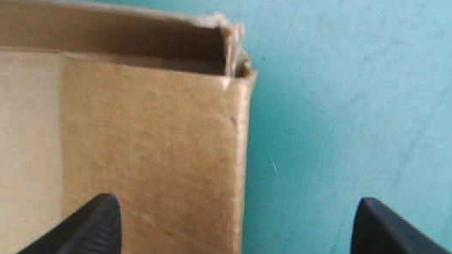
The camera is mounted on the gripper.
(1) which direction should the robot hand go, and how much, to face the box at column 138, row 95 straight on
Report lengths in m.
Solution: left: 0.032 m, up: 0.029 m
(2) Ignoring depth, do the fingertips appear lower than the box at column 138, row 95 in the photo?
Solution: yes
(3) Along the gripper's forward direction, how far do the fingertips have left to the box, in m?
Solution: 0.030 m
